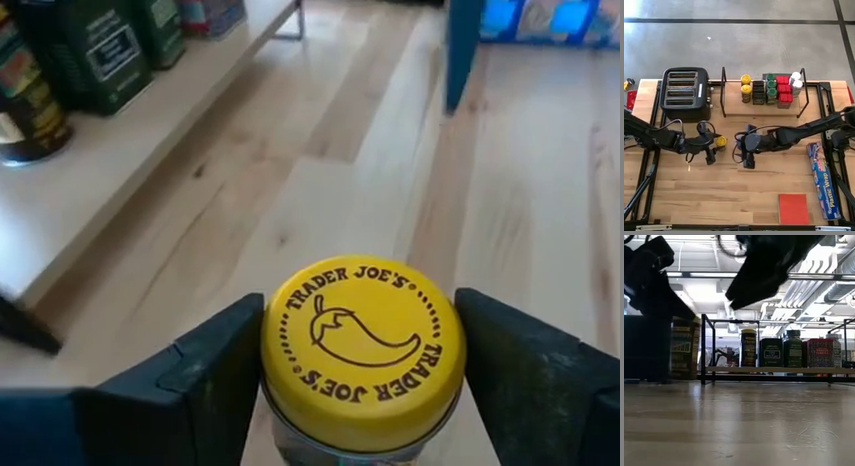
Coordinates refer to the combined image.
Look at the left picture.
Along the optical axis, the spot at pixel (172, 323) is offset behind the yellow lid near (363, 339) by 158 millimeters.
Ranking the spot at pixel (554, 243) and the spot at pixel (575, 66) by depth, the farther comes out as the spot at pixel (575, 66).
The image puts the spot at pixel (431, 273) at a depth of 254 millimeters.
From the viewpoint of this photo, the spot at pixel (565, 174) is 305 millimeters away.
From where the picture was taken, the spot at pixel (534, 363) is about 69 millimeters away.
